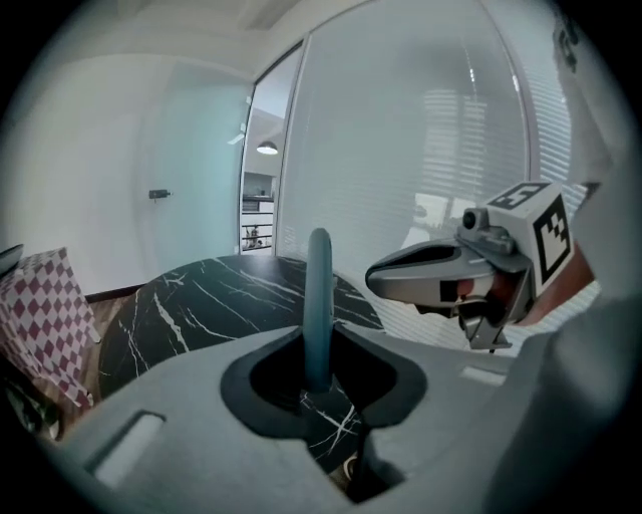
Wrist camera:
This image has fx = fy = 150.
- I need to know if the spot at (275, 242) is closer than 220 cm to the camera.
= yes
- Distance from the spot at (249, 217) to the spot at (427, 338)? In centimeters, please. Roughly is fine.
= 242
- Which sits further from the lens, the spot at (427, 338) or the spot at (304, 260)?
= spot at (304, 260)
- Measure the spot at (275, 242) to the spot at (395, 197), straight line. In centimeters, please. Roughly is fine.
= 81
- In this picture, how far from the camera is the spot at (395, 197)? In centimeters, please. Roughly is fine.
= 48
